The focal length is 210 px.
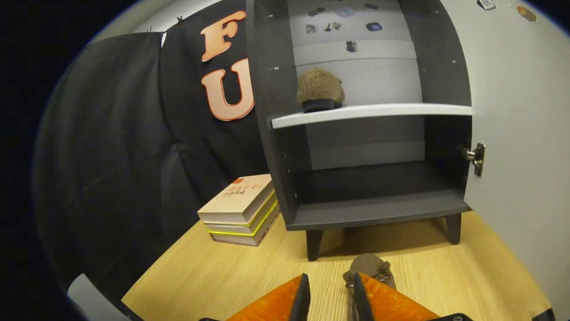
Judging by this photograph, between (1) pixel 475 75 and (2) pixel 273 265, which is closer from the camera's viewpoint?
(1) pixel 475 75

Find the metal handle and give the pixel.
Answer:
(477, 157)

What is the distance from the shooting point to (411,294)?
224 millimetres

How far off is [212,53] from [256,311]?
105.6 centimetres

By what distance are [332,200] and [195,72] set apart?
938 millimetres

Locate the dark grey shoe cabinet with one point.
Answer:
(361, 211)

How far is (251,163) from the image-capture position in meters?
0.913

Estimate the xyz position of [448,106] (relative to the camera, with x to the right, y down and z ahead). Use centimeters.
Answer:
(23.4, -10.8, 23.4)

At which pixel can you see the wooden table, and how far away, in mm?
(202, 278), 406 mm

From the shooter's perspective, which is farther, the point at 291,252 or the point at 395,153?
the point at 395,153

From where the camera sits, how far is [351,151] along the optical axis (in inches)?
22.34

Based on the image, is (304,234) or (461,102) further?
(304,234)

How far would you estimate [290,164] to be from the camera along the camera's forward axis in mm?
399

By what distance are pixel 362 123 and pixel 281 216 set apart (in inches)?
15.24

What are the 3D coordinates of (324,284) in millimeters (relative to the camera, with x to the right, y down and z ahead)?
(62, 259, 314)

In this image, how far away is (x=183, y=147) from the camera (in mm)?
977

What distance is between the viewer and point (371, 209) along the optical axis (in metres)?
0.339

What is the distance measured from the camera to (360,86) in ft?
1.622

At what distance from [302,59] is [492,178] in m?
0.533

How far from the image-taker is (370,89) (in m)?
0.489
